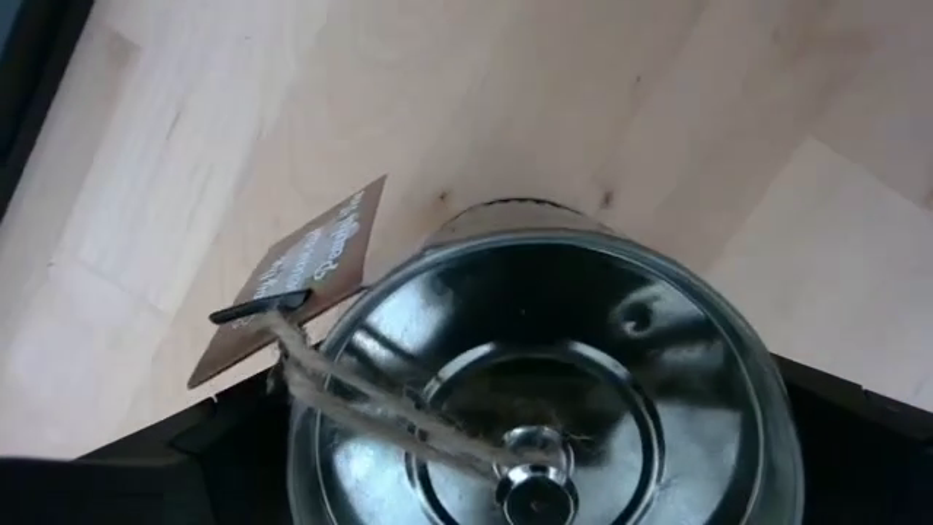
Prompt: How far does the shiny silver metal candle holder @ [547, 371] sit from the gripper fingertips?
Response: 3.4 centimetres

